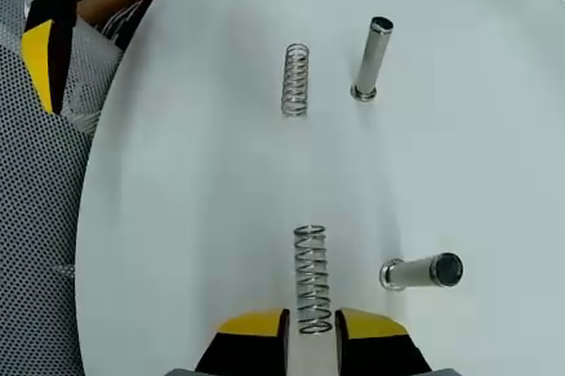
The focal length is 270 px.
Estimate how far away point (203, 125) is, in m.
0.16
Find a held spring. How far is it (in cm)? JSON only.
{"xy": [312, 272], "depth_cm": 13.1}
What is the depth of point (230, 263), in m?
0.13
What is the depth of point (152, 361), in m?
0.11
